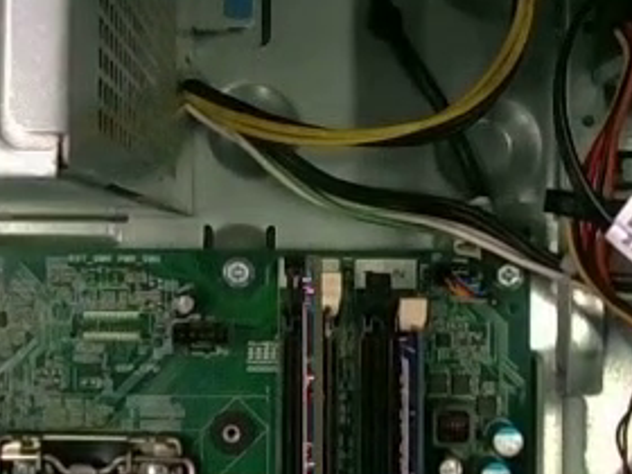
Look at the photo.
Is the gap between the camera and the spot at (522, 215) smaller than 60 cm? yes
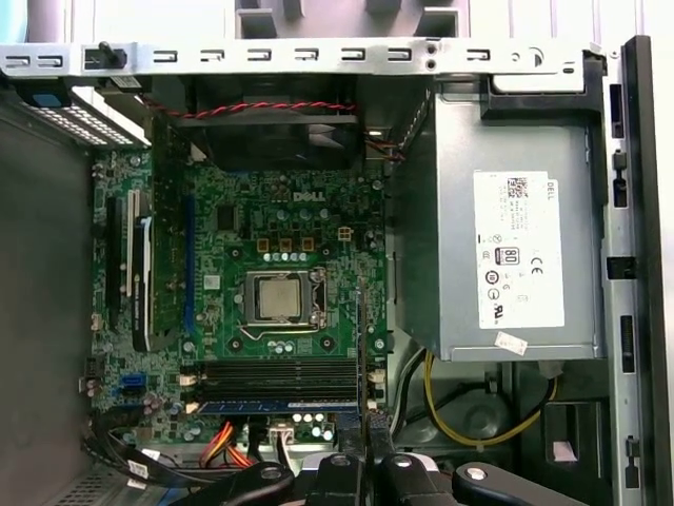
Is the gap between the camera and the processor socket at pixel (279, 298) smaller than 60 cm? yes
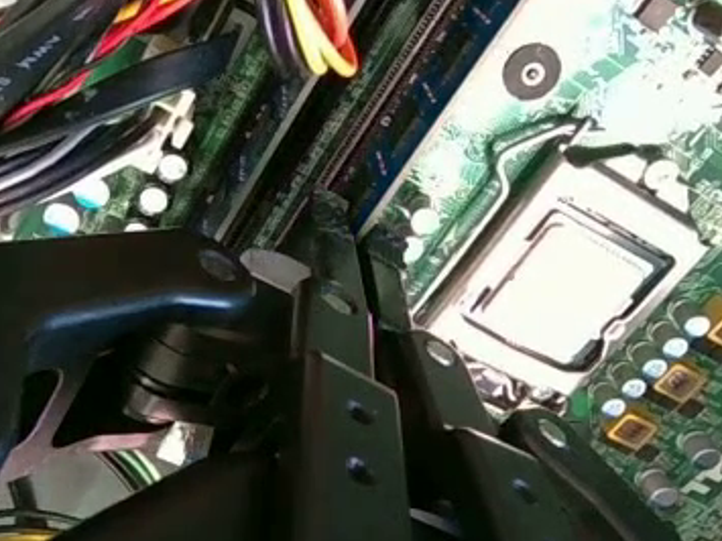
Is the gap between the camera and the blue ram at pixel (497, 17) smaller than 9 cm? no
